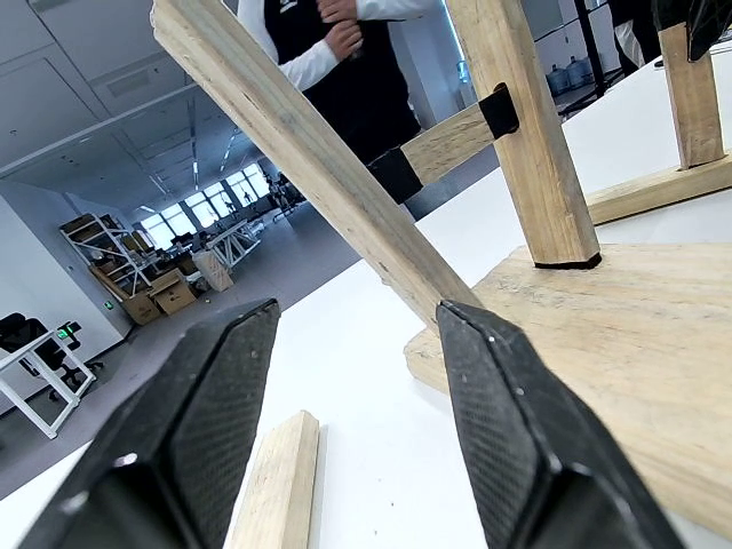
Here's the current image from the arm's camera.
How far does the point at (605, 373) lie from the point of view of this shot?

Roughly 14.7 centimetres from the viewpoint.

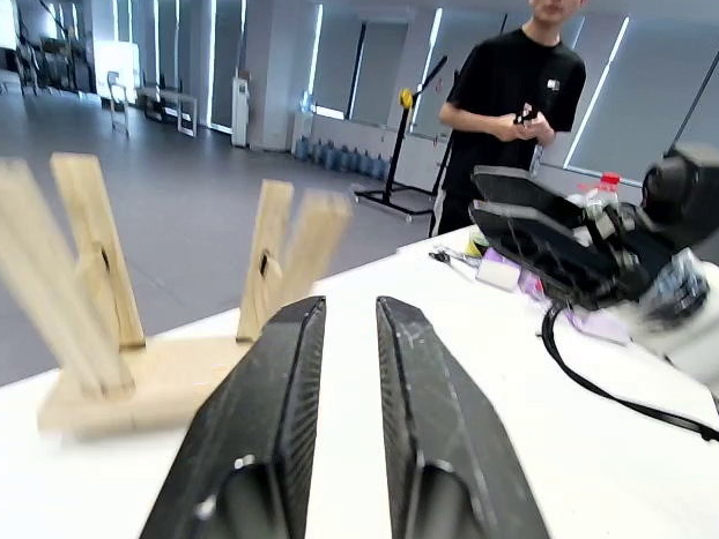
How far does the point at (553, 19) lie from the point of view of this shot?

Roughly 115.2 centimetres from the viewpoint.

